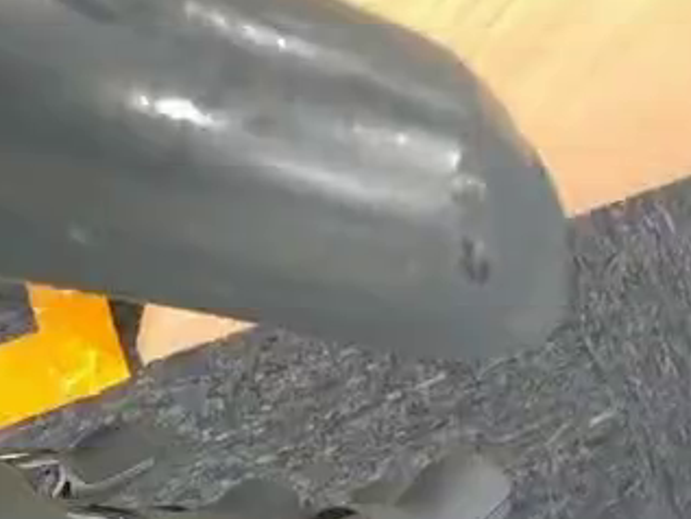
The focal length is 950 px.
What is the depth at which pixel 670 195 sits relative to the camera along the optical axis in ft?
2.829

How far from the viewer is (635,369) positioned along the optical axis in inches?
32.06

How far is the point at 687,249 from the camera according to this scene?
2.801 feet

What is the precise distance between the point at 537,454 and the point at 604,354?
0.346 feet

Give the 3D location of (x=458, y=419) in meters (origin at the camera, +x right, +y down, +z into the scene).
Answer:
(0.088, 0.128, 0.766)

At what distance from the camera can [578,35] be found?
317 millimetres

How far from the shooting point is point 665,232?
852 mm

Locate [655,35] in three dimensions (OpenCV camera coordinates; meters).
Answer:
(0.112, -0.082, 0.355)

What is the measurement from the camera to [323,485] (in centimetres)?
72.3

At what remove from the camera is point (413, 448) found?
0.751 metres

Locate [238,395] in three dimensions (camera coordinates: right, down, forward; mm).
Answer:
(-83, 105, 722)

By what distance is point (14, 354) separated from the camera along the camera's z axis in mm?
683

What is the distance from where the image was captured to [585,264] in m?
0.823
